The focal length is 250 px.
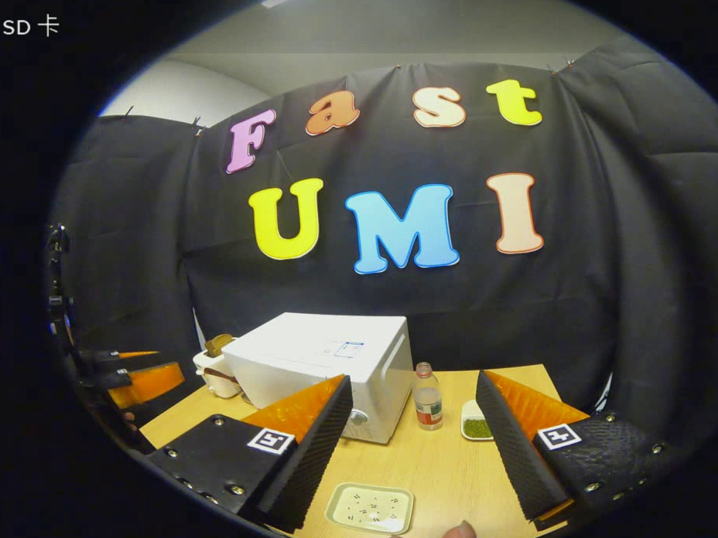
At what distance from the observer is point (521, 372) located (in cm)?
51.2

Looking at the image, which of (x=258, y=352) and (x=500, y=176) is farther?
(x=500, y=176)

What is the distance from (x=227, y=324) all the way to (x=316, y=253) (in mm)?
594

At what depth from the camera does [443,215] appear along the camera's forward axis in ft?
2.19

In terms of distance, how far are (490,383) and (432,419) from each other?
0.41 meters

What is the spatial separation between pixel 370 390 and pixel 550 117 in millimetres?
1027

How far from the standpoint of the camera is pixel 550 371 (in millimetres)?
576

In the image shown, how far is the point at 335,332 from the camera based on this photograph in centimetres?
54.6

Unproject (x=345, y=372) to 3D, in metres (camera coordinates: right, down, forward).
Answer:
(-0.029, 0.191, 0.374)

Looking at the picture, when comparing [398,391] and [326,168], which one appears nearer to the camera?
[398,391]

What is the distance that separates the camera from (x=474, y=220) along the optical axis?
0.64 meters

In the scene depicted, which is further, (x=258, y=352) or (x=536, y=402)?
(x=258, y=352)

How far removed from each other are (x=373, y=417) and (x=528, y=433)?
1.284 feet

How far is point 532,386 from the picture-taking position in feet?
1.45

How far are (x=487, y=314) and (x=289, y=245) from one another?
2.285 ft

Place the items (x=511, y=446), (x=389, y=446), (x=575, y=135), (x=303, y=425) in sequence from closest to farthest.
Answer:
1. (x=511, y=446)
2. (x=303, y=425)
3. (x=389, y=446)
4. (x=575, y=135)

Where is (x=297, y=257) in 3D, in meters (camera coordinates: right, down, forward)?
(-0.215, -0.044, 0.841)

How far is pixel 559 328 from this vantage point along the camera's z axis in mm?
560

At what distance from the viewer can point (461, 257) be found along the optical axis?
663 millimetres

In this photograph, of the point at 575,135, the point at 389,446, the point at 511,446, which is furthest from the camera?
the point at 575,135

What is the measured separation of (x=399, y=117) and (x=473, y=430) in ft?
3.34

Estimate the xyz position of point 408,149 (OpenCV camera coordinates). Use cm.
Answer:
(13.4, -42.6, 68.2)

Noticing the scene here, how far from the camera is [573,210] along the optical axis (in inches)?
20.18
